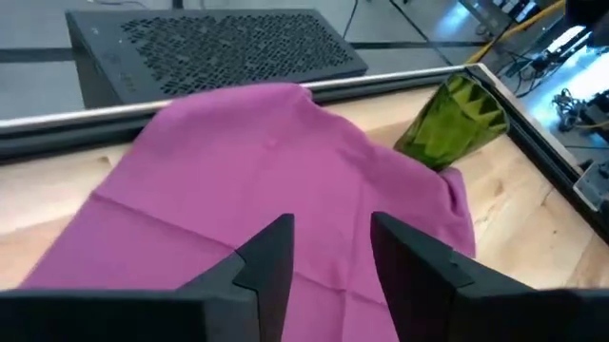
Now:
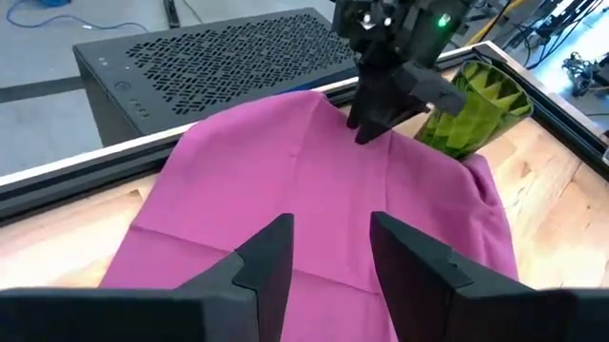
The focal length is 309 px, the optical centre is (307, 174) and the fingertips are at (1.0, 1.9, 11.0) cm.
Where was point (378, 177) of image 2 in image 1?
[353, 178]
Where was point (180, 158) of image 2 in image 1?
[154, 132]
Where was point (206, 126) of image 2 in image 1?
[187, 104]
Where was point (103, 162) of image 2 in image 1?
[75, 124]
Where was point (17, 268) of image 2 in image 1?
out of view
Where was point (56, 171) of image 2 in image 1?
[25, 126]
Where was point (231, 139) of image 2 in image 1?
[211, 120]
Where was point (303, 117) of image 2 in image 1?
[285, 109]
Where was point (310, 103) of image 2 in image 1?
[294, 96]
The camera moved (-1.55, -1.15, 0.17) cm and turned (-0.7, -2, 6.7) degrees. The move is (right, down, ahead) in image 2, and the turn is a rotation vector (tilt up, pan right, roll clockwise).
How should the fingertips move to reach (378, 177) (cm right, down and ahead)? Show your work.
Same point in image 1: (353, 178)
Lens distortion: small
With the camera's turn undone = (353, 178) rotated by (0.7, 2, -6.7) degrees = (364, 168)
Disparity in x = 364 - 378 = -14 px
Pixels from centre = 364 - 307 = 57 px
Depth = (focal length * move right - pixels from centre * move ahead) / disparity = (309 * (-1.55) - 57 * 0.17) / (-14) = (-478.95 - 9.69) / (-14) = -488.64 / (-14) = 34.9 cm
Right of the camera = (x - centre x) * depth / focal length = (378 - 307) * 34.9 / 309 = 8.0 cm
Down from the camera = (y - centre y) * depth / focal length = (177 - 174) * 34.9 / 309 = 0.3 cm
Offset = (right, down, depth) - fingertips = (8.0, 0.3, 34.9) - (1.0, 1.9, 11.0) = (7.0, -1.6, 23.9) cm
If I closed now, would that point be between the fingertips? no
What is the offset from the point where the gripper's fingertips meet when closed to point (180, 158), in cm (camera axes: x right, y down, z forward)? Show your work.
Same point in image 1: (154, 132)
Lens distortion: small
With the camera's turn undone = (154, 132) rotated by (0.7, 2, -6.7) degrees = (163, 146)
Disparity in x = 163 - 180 = -17 px
Pixels from centre = 163 - 307 = -144 px
Depth = (focal length * move right - pixels from centre * move ahead) / disparity = (309 * (-1.55) - (-144) * 0.17) / (-17) = (-478.95 - (-24.48)) / (-17) = -454.47 / (-17) = 26.7 cm
Right of the camera = (x - centre x) * depth / focal length = (180 - 307) * 26.7 / 309 = -11.0 cm
Down from the camera = (y - centre y) * depth / focal length = (158 - 174) * 26.7 / 309 = -1.4 cm
Offset = (right, down, depth) - fingertips = (-11.0, -1.4, 26.7) - (1.0, 1.9, 11.0) = (-12.0, -3.3, 15.7) cm
If I closed now, would that point be between the fingertips? no
